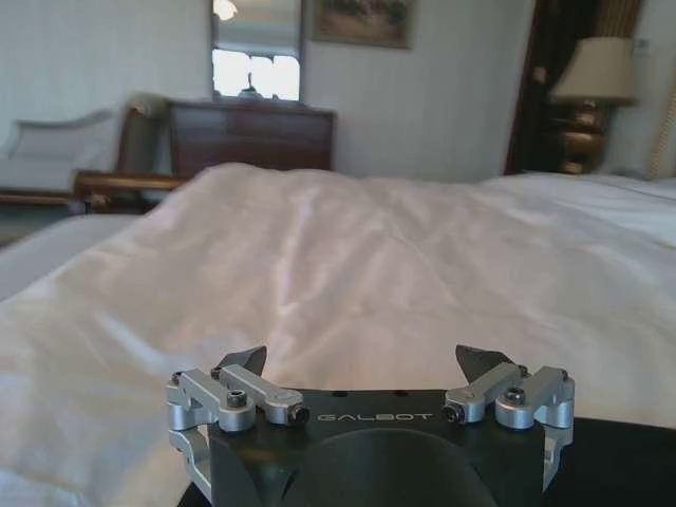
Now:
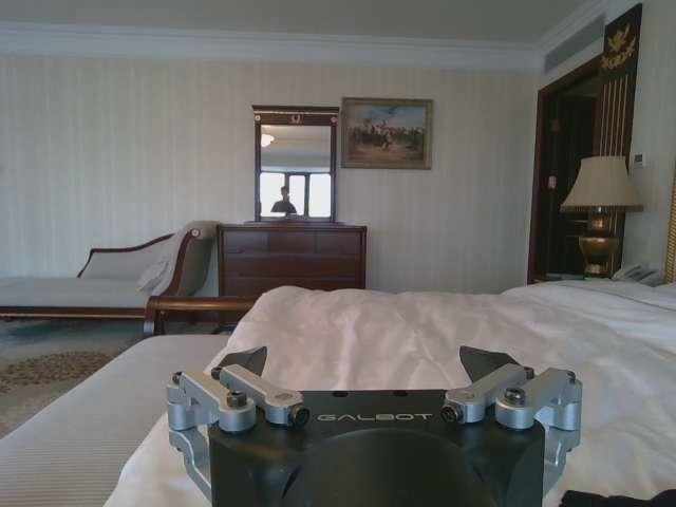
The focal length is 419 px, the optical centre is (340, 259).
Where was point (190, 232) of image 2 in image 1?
[135, 108]
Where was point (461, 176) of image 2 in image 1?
[443, 60]
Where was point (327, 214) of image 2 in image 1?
[292, 96]
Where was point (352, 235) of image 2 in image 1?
[319, 119]
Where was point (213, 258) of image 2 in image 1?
[164, 138]
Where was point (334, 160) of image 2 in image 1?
[302, 33]
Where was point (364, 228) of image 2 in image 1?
[333, 113]
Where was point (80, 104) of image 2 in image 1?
out of view
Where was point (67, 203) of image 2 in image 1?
out of view
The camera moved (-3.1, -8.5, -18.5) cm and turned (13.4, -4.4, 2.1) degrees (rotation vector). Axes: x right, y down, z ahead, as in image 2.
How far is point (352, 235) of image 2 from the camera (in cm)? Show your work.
Same point in image 1: (319, 119)
Lens distortion: small
With the camera's turn undone = (319, 119) rotated by (-13.4, 4.4, -2.1) degrees = (348, 222)
Shift in y = 222 - 235 = -13 px
Pixels from centre = 222 - 259 = -37 px
Depth = (focal length * move down - pixels from centre * move ahead) / shift = (419 * (-8.5) - (-37) * (-18.5)) / (-13) = (-3561.5 - 684.5) / (-13) = -4246 / (-13) = 326.6 cm
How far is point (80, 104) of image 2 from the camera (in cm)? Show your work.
Same point in image 1: out of view, so can't triangulate
Depth by eye ≈ 347.6 cm
